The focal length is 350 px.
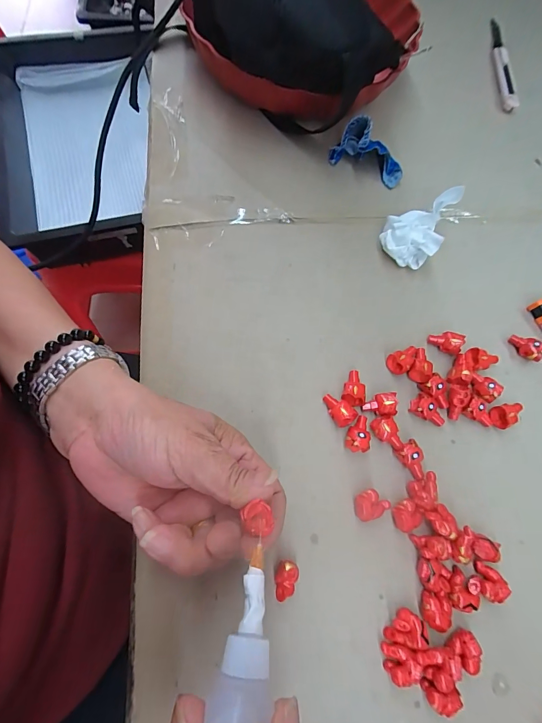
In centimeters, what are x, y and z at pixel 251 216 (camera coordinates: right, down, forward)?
(-1.7, -12.9, 31.3)

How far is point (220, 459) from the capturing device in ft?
0.615

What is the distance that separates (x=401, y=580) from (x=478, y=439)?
0.376 ft

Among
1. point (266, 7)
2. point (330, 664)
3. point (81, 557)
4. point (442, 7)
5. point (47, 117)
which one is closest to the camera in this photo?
point (330, 664)

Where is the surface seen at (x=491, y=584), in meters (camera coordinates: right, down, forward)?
(0.137, 0.139, 0.219)

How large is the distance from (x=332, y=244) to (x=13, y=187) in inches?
25.11

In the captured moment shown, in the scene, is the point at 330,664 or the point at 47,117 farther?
the point at 47,117

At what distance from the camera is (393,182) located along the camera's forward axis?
0.341 metres

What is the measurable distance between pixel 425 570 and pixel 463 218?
0.985ft

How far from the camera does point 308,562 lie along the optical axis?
22.8cm

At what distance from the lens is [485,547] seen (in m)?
0.227

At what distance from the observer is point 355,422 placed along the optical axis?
0.254 m

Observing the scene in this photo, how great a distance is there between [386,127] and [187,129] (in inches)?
10.14

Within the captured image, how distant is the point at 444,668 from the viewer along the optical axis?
19.7cm

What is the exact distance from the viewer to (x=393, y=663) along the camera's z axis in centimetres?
20.5

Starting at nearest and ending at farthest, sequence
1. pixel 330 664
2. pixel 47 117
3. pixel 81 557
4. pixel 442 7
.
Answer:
1. pixel 330 664
2. pixel 81 557
3. pixel 442 7
4. pixel 47 117

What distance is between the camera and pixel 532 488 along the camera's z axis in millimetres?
255

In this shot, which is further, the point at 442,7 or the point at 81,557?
the point at 442,7

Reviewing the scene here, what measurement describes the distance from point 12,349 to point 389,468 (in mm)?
266

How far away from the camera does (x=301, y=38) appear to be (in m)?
0.269

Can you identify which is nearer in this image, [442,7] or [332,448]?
[332,448]

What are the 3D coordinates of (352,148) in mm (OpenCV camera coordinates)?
(79, -206, 341)

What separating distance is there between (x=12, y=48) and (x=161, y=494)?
2.685 feet
